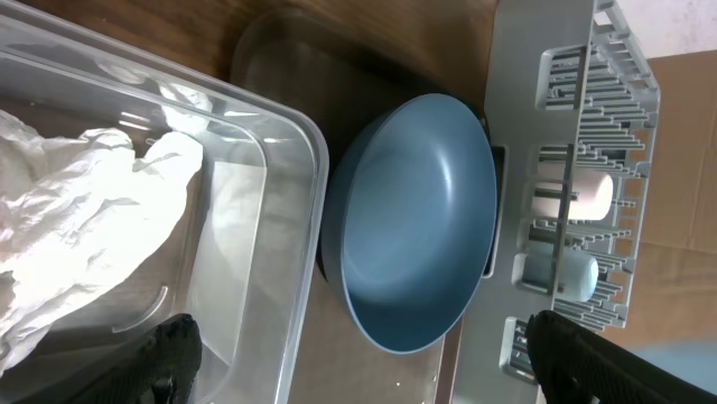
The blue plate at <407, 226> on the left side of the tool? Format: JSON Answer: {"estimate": false}
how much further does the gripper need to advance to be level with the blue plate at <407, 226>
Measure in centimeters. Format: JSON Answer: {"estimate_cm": 22.2}
